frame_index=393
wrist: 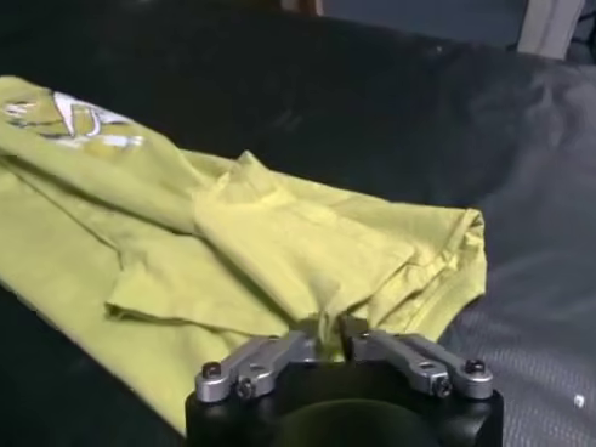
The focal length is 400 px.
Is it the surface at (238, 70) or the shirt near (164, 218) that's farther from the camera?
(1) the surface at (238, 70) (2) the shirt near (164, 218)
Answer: 1
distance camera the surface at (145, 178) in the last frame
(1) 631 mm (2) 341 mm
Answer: 2
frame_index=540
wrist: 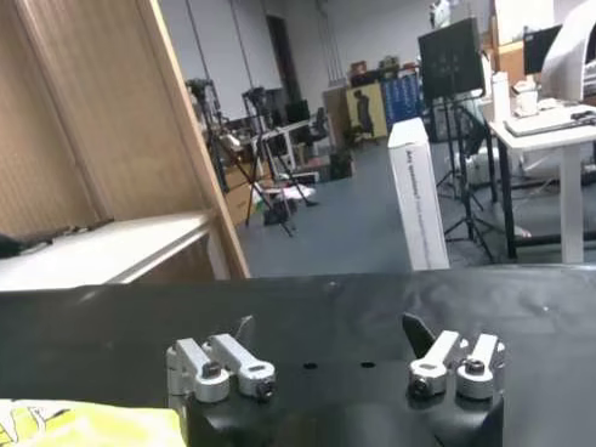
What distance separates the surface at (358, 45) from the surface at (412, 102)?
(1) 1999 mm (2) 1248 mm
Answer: 2
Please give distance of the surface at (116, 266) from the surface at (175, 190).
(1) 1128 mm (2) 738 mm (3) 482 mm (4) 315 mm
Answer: 2
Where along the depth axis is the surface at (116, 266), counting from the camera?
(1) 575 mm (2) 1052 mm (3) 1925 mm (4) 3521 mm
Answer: 2
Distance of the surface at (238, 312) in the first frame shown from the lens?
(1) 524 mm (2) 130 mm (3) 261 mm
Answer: 3
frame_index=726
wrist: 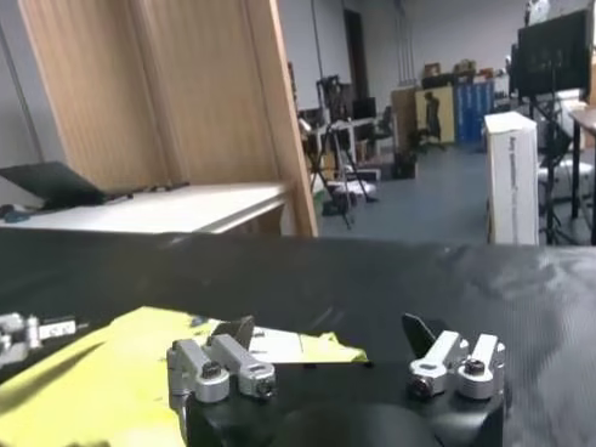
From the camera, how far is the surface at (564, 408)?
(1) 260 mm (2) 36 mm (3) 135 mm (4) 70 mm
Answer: 1
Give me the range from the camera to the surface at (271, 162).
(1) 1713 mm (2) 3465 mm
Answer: 1
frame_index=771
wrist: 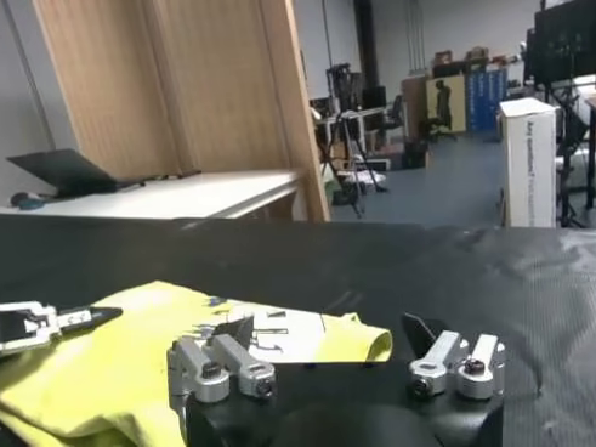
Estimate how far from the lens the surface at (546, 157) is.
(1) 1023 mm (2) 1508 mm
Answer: 1
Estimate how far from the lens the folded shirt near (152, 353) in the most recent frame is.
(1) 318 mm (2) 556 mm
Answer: 1
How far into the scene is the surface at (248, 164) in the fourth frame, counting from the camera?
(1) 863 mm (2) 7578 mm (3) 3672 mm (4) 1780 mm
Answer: 4
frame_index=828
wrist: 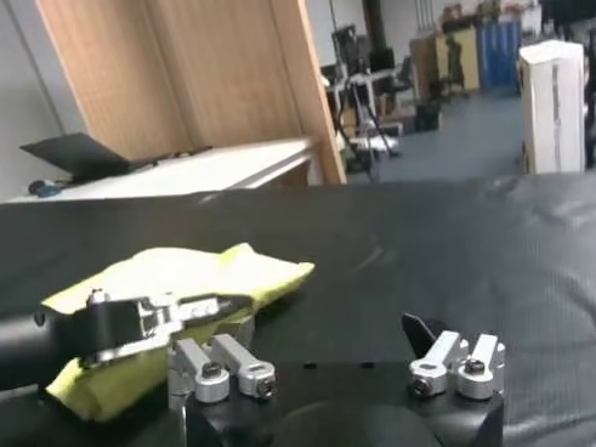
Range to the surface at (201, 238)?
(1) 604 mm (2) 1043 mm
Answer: 1
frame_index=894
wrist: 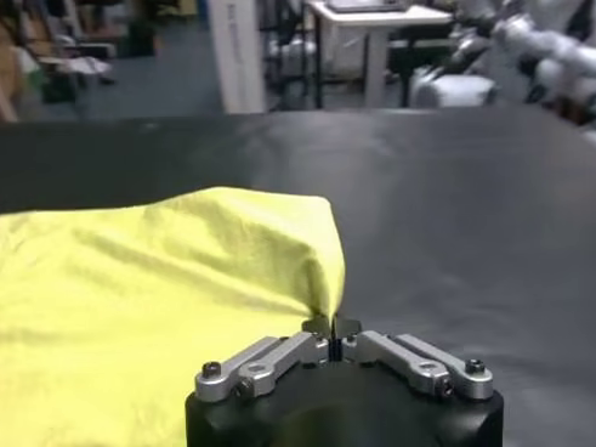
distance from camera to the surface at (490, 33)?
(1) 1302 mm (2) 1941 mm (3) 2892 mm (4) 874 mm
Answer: 1
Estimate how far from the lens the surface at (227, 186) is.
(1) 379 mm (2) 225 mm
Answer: 1
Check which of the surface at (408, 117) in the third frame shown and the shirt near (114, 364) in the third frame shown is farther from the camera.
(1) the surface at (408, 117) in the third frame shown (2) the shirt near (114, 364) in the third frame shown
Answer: 1
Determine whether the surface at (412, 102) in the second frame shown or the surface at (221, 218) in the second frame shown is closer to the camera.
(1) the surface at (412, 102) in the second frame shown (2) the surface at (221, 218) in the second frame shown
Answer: 2
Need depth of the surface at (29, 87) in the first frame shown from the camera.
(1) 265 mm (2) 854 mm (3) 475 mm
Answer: 3
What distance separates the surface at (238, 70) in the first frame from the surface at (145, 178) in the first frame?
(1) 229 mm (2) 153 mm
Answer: 1
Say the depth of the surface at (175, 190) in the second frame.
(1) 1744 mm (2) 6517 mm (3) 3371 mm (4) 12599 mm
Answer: 1
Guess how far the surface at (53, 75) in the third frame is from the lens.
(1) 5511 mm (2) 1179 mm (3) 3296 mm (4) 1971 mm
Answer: 4
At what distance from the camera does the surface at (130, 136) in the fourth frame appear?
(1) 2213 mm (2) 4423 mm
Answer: 1
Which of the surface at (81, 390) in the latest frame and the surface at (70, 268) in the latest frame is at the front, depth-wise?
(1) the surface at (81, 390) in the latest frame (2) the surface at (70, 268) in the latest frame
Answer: 1
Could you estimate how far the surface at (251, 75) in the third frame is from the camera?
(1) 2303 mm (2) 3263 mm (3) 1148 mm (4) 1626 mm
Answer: 4
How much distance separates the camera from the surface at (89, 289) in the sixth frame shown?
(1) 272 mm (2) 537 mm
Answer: 1
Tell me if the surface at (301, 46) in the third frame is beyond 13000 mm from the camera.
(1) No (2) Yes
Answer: 1
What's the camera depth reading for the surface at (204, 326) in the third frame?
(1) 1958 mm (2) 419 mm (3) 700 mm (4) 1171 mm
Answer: 2
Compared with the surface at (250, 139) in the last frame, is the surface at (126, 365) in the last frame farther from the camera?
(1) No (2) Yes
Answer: 1
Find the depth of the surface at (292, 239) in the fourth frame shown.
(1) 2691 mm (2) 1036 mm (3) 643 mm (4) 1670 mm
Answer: 3
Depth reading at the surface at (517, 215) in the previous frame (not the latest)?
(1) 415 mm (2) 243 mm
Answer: 1
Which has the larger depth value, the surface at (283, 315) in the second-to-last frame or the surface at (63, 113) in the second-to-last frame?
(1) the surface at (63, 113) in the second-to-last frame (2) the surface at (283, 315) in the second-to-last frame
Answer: 1
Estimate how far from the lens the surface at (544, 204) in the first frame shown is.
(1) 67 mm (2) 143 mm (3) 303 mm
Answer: 3
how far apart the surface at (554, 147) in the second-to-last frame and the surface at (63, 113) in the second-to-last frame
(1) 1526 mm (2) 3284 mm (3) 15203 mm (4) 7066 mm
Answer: 2
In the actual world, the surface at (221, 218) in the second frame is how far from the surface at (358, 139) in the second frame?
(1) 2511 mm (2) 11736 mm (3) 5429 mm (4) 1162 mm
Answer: 3
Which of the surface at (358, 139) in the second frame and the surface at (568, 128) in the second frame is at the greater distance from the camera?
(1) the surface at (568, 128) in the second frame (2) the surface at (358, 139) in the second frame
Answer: 2
